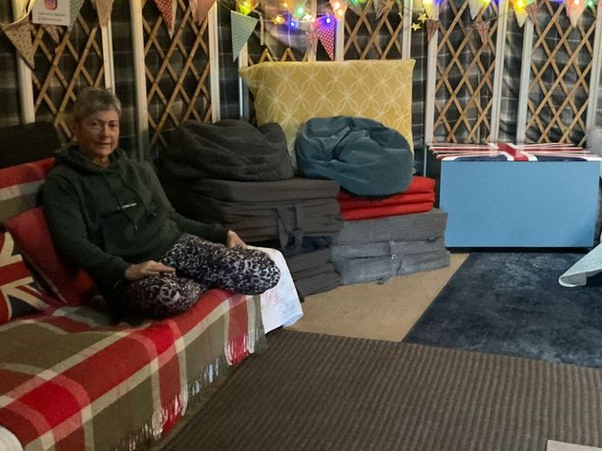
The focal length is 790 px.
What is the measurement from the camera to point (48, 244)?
2.46 meters

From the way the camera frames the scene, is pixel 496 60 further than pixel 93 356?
Yes

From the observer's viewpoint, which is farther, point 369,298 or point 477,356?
point 369,298

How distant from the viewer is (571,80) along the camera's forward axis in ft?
14.2

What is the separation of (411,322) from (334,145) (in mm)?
972

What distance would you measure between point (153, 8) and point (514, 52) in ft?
6.58

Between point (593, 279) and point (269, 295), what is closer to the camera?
point (269, 295)

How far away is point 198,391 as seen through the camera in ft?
8.04

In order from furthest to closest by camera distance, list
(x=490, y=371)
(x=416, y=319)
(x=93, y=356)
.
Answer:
(x=416, y=319) → (x=490, y=371) → (x=93, y=356)

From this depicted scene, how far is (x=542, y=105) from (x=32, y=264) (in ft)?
9.85

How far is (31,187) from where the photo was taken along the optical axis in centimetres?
261

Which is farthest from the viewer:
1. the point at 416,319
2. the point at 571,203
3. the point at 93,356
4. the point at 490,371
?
the point at 571,203

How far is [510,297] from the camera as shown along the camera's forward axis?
11.2ft

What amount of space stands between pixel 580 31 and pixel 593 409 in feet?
8.41

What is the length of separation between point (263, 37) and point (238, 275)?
6.20 ft

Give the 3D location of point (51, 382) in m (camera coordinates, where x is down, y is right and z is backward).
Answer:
(0.37, -0.58, -1.91)

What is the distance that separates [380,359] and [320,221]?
818mm

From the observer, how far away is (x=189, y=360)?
235 centimetres

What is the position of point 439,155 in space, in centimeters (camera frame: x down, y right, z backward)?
(-36, 72, -404)

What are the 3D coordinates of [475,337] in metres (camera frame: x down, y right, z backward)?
(0.43, 0.67, -3.00)

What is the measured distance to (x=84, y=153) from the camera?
2552 mm

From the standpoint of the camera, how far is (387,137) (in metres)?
3.78

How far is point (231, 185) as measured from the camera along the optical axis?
3.27 m
